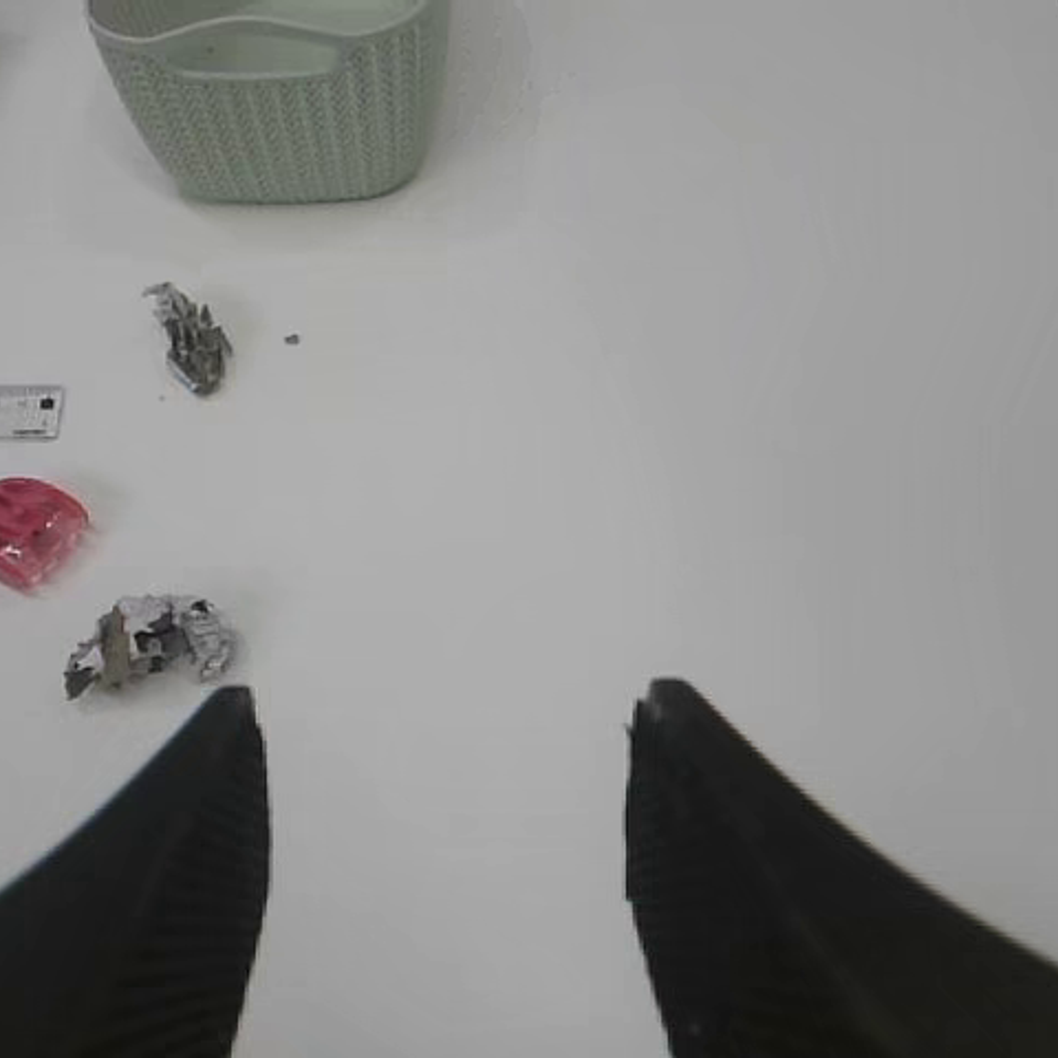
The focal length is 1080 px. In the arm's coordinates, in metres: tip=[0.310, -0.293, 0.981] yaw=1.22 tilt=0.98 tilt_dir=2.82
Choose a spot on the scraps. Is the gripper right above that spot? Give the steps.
Scraps: pixel (150, 640)
Going straight down, the gripper lands at: (463, 985)
Error right in the image ≈ -0.099 m
Error up in the image ≈ 0.102 m
Image right, in the arm's axes = (cos(yaw), sin(yaw)) = (cos(1.22), sin(1.22)) = (0.344, 0.939)
Image up, in the arm's axes = (-sin(yaw), cos(yaw)) = (-0.939, 0.344)
Move = error right × image right + error up × image up = -0.099 × (0.344, 0.939) + 0.102 × (-0.939, 0.344) = (-0.130, -0.058) m
New position = tip + move = (0.310, -0.293) + (-0.130, -0.058) = (0.180, -0.351) m
Length of the move = √((-0.130)² + (-0.058)²) = 0.142 m
Lined up (within 0.02 m)? 0.142 ≥ 0.02, so no
